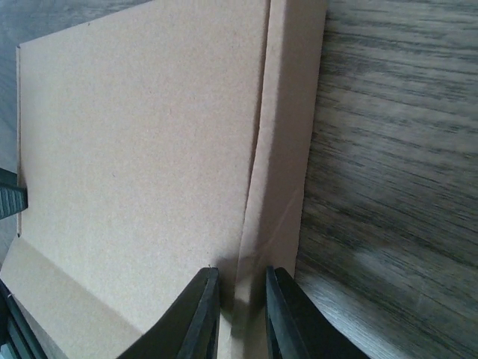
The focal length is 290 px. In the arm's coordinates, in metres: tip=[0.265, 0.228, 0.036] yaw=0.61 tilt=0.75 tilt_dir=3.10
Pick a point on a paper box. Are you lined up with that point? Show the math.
Paper box: pixel (166, 111)
Going straight down, the gripper lands at: (242, 284)
Offset right in the image ≈ -0.027 m
Offset up in the image ≈ 0.058 m
Image right, in the arm's axes = (cos(yaw), sin(yaw)) = (cos(0.61), sin(0.61)) = (0.820, 0.573)
Image up, in the arm's axes = (-sin(yaw), cos(yaw)) = (-0.573, 0.820)
Move = offset right · image right + offset up · image up = -0.027 · (0.820, 0.573) + 0.058 · (-0.573, 0.820) = (-0.055, 0.032) m
New position = tip + move = (0.265, 0.228) + (-0.055, 0.032) = (0.210, 0.260) m
Distance to move = √((-0.055)² + 0.032²) = 0.064 m
Lined up (within 0.02 m)? 0.064 ≥ 0.02, so no
